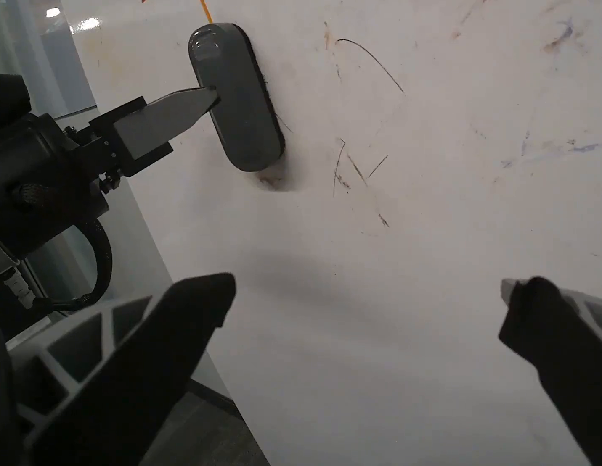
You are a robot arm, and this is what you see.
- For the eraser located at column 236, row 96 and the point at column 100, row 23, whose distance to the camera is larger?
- The point at column 100, row 23
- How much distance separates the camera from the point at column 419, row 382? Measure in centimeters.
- 40.6 centimeters
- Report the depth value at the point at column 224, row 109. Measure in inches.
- 13.4 inches
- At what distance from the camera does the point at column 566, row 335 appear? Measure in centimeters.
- 8.1 centimeters
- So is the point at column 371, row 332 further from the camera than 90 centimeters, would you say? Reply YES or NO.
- NO
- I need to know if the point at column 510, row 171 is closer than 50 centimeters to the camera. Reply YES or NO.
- YES
